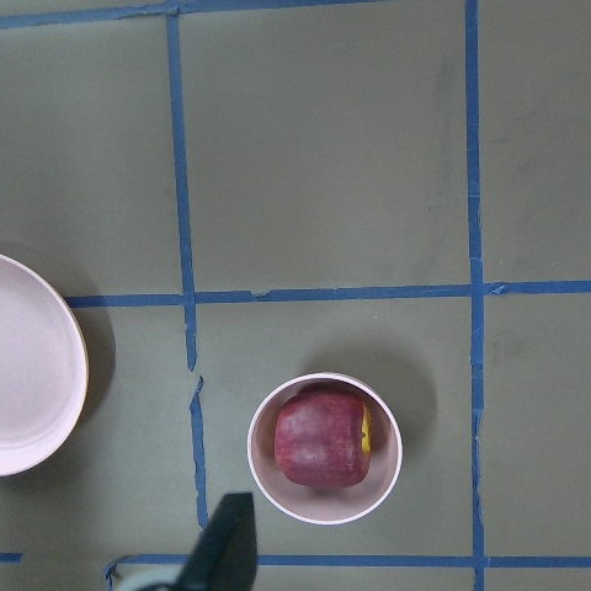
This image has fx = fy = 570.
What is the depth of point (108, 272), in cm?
48.9
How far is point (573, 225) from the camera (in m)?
0.46
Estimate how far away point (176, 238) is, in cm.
48.3
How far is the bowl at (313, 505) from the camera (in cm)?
44.8
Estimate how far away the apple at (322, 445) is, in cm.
43.5
